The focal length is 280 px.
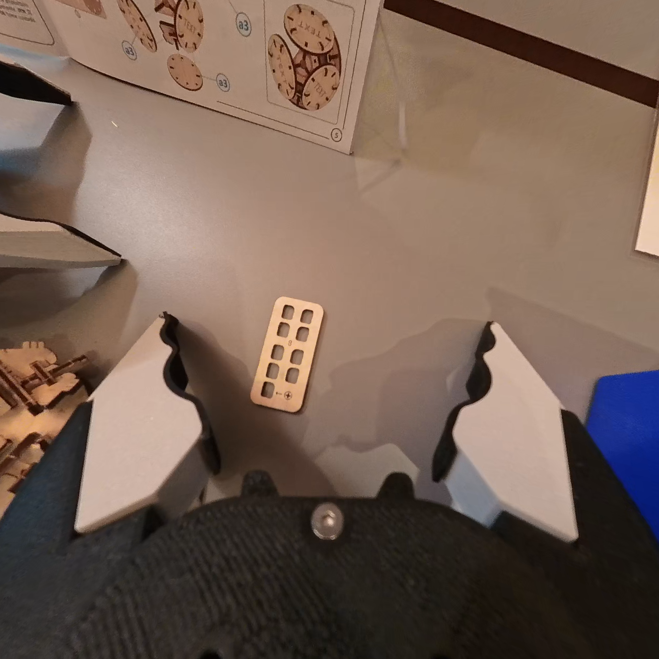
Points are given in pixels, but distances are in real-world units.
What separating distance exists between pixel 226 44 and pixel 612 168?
0.719ft

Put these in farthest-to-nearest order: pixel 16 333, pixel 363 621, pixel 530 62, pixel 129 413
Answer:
pixel 530 62 > pixel 16 333 > pixel 129 413 > pixel 363 621

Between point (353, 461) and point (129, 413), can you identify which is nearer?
point (129, 413)

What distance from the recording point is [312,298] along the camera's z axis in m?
0.144

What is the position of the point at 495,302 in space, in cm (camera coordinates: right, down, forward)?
(8.7, -1.4, 14.4)

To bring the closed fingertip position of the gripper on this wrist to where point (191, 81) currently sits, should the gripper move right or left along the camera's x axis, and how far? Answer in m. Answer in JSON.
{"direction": "left", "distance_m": 0.077}

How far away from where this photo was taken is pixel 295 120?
0.503 ft

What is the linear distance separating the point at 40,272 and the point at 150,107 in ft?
0.368

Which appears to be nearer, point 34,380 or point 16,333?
point 34,380

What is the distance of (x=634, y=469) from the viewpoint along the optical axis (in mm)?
104

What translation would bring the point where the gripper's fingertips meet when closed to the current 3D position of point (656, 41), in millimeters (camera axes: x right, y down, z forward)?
(206, -166, 21)

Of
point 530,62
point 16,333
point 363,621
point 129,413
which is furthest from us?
point 530,62

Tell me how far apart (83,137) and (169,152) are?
0.050m

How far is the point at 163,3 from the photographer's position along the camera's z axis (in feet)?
0.427

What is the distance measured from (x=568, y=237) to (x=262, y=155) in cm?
17.6

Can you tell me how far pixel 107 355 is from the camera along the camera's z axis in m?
0.137

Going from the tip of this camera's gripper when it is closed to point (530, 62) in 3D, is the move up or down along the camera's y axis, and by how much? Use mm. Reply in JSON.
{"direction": "up", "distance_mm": 151}

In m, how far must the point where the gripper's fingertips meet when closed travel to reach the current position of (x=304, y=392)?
0.051

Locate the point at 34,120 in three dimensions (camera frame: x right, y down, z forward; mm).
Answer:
(-171, -121, 160)

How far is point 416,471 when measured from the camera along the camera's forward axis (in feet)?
0.425

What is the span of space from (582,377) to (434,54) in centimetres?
20.6

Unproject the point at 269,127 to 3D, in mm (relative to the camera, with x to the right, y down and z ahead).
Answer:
(-35, -117, 161)

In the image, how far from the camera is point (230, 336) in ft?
0.459

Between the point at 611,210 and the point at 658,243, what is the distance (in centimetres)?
2.8

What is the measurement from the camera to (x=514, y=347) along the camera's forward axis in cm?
10.1

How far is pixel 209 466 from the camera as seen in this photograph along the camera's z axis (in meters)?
0.072

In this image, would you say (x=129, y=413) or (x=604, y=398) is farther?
(x=604, y=398)
